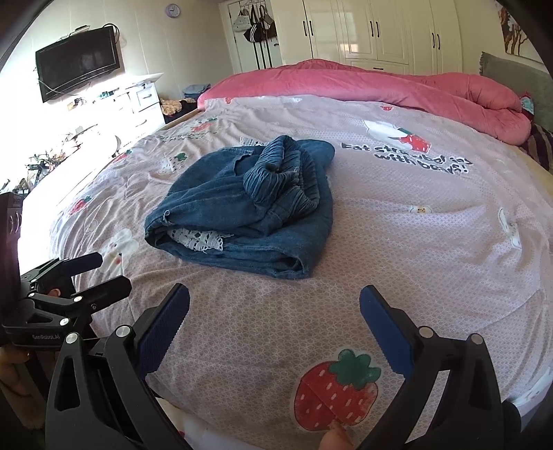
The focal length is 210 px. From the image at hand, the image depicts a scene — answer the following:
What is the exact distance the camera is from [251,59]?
101.89 inches

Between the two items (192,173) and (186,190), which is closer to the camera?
(186,190)

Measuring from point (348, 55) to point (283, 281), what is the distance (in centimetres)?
281.6

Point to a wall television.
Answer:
(80, 65)

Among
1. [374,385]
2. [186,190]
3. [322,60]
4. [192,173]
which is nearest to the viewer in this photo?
[374,385]

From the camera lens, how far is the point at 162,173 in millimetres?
378

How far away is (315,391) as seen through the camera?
0.108m

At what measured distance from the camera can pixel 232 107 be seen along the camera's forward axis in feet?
2.309

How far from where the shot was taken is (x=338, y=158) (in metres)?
0.313

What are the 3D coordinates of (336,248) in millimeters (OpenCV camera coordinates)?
(56, 18, 185)

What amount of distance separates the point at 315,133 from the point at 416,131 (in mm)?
245

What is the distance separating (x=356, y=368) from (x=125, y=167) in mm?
575

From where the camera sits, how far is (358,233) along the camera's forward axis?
7.66 inches

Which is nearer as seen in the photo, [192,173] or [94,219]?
[192,173]

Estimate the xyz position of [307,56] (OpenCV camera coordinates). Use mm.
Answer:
(407, -2101, 1958)

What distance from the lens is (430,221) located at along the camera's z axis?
0.185m

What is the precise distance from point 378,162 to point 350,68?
1.409 meters

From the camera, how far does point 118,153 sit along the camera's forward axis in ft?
3.734
